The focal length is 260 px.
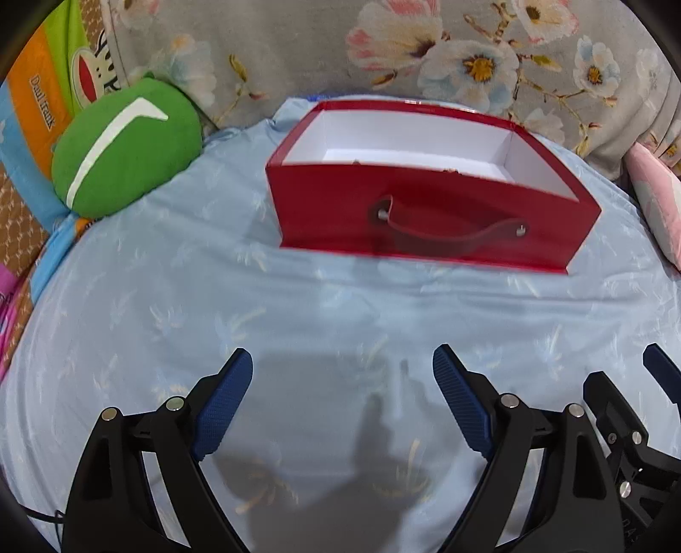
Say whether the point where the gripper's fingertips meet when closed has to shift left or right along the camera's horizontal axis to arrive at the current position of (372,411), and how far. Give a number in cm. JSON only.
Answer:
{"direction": "right", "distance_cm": 2.1}

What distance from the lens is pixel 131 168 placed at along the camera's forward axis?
34.1 centimetres

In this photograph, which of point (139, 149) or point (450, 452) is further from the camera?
point (139, 149)

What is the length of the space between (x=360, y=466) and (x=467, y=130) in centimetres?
44.8

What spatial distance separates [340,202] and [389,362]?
0.129 meters

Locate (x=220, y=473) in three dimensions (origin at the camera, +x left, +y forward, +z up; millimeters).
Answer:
(78, 121, -128)

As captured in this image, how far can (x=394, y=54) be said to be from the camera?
349 millimetres

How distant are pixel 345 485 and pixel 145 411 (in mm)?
160

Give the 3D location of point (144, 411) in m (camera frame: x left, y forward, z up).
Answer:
(0.155, 0.143, -0.107)

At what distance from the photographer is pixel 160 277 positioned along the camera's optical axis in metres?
0.237

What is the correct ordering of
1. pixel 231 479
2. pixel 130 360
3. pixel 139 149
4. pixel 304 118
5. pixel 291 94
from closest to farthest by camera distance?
pixel 231 479
pixel 130 360
pixel 304 118
pixel 139 149
pixel 291 94

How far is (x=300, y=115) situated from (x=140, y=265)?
381 millimetres

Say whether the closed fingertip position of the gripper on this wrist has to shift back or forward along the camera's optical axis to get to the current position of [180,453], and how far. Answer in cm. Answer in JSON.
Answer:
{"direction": "back", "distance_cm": 8.3}

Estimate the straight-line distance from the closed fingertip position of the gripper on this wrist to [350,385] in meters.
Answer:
0.051

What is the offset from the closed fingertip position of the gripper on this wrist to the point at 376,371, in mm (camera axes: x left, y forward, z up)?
(-25, 38, -30)

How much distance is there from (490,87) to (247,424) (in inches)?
25.38

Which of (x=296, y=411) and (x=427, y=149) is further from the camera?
(x=427, y=149)

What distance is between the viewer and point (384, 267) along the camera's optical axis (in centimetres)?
22.7

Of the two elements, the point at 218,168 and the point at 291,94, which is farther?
the point at 291,94

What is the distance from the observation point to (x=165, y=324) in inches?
7.80

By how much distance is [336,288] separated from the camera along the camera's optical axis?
0.713 ft

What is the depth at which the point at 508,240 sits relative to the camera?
206mm

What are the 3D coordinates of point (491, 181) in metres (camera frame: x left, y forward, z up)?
(-0.115, 0.168, 0.073)

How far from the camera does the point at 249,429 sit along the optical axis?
0.143 meters

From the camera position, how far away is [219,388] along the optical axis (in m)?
0.080

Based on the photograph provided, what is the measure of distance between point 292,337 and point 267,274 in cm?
7.1

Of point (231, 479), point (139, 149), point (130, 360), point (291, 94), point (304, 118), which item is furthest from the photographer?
point (291, 94)
